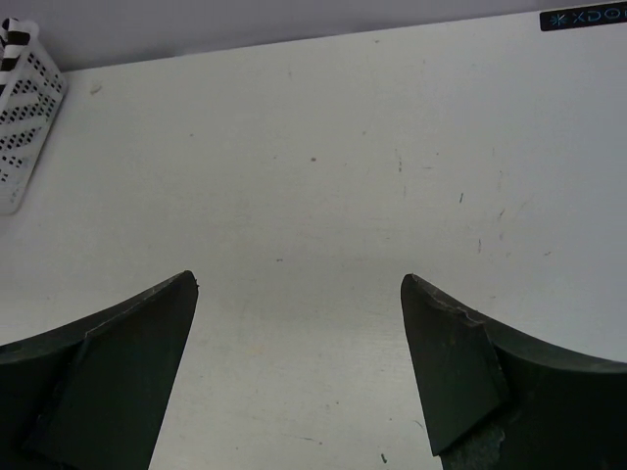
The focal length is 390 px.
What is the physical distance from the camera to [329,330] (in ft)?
1.359

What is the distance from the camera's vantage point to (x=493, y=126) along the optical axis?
449mm

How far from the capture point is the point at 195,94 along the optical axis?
2.014ft

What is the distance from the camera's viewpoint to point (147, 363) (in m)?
0.107

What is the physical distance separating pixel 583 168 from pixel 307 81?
36.8 centimetres

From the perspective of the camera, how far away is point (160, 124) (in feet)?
2.002

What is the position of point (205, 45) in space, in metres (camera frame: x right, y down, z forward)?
(-0.184, -0.331, 0.644)

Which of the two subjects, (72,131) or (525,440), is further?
(72,131)

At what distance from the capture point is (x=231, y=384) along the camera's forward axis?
422mm

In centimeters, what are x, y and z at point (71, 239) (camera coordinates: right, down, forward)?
(-36.6, -0.2, 57.2)

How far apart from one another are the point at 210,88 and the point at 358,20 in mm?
249

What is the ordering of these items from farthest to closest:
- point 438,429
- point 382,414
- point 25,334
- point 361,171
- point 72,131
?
1. point 72,131
2. point 25,334
3. point 361,171
4. point 382,414
5. point 438,429

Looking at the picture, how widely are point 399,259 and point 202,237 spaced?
0.842ft

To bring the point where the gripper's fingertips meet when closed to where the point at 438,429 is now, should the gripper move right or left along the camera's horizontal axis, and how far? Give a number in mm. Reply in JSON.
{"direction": "right", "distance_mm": 41}

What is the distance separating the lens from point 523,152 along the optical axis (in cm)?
42.7

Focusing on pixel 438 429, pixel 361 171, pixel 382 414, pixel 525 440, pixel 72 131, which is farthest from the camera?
pixel 72 131

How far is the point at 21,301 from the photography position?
1.820 ft

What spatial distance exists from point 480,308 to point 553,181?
0.528ft

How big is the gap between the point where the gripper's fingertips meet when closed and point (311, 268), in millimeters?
298

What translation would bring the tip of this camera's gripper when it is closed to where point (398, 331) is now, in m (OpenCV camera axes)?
(0.093, 0.077, 0.245)

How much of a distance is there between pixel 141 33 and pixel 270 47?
0.229 m

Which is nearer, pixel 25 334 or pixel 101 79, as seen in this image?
pixel 25 334

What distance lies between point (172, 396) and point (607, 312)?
45.4 cm

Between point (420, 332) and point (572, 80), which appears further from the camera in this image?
point (572, 80)

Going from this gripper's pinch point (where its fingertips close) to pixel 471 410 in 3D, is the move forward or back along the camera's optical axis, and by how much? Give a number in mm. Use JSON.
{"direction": "back", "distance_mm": 65}

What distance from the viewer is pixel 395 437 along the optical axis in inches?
14.16

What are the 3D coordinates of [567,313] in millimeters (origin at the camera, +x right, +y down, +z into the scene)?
(238, 69, 357)
